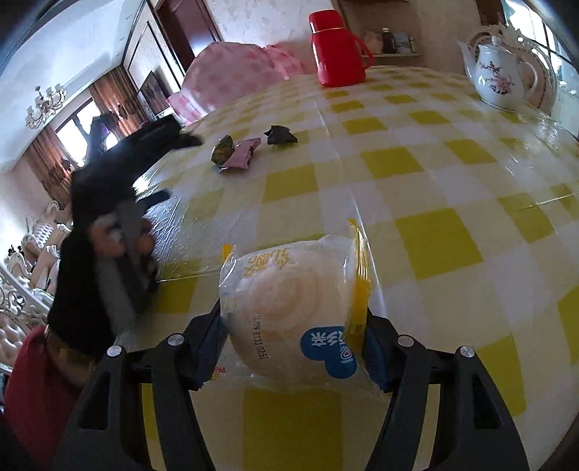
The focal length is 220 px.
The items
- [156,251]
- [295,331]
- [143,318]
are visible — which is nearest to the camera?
[295,331]

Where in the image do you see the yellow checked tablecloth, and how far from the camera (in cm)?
(434, 232), 14.1 cm

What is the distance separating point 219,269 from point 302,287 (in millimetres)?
112

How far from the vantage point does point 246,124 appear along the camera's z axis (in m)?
0.437

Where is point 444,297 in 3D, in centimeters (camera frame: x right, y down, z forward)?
(9.4, 3.5, 11.0)

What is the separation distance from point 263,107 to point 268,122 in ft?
0.542

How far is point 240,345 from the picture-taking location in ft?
0.302

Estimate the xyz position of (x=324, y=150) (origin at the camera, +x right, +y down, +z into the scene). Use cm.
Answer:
(4.2, -11.2, 25.9)

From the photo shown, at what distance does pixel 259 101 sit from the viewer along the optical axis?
58.9 cm

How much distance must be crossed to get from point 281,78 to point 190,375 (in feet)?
4.418

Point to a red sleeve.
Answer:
(33, 380)

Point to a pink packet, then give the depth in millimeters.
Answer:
(243, 157), 269 millimeters

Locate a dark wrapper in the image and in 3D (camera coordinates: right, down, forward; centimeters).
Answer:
(280, 135), at (-1.4, -14.8, 28.9)

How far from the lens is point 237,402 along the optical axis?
106 mm

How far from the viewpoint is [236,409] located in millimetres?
103

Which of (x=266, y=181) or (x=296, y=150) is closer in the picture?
(x=266, y=181)

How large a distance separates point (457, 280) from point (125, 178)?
260 mm

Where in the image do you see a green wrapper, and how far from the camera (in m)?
[223, 150], 0.274 m

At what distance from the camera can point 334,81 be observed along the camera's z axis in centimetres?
47.2

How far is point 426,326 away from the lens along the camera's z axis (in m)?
0.104

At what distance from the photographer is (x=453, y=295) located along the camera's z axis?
0.108 m

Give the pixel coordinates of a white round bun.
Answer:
[293,308]

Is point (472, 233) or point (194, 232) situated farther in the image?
point (194, 232)
